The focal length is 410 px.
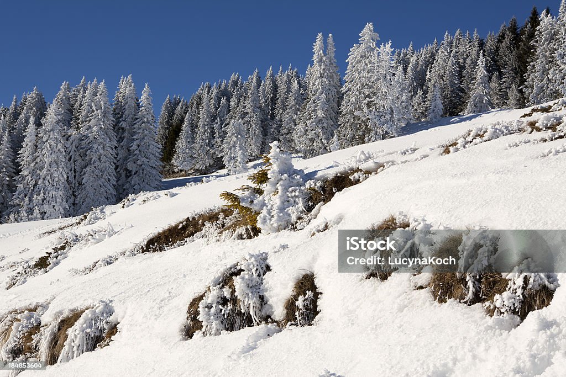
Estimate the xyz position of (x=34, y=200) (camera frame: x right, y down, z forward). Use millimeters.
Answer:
(-26927, 1318, 44188)

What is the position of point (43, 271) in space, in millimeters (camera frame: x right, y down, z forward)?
(-7589, 2644, 12914)

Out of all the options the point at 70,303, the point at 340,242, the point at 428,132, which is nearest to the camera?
the point at 340,242

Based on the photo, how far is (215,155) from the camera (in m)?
74.4

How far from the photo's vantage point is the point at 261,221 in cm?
987

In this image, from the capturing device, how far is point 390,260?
6238 mm

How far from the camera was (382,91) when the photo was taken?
37281 mm

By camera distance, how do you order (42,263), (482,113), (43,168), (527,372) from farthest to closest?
1. (43,168)
2. (482,113)
3. (42,263)
4. (527,372)

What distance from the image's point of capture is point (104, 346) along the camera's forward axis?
24.9 ft

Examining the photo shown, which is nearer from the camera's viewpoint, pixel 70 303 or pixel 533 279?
pixel 533 279

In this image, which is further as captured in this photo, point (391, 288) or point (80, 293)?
point (80, 293)

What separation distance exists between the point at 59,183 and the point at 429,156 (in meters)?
44.7

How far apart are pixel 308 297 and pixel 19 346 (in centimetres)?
650

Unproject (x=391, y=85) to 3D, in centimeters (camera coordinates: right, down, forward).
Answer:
(1035, -985, 3884)

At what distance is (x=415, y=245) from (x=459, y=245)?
64cm

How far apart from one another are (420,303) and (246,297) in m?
2.94

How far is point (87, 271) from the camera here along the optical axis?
37.7ft

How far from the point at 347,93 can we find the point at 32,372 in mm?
38628

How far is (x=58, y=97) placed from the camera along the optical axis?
2347 inches

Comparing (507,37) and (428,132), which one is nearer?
(428,132)

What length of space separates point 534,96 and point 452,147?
42.7 m

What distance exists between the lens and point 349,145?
39.2m

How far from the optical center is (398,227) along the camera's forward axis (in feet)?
22.8
